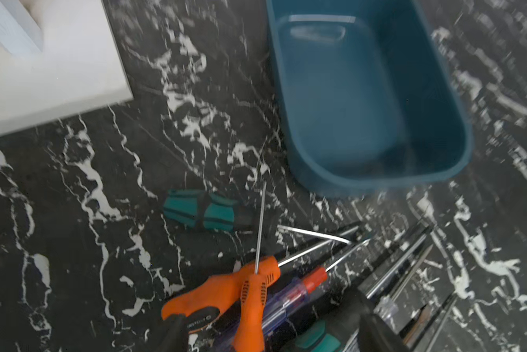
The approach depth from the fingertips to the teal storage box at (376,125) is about 0.229 m.
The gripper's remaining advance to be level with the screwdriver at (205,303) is 0.070 m.
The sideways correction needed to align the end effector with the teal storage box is 0.114 m right.
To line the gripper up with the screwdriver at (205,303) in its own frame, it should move 0.050 m left and 0.072 m down.
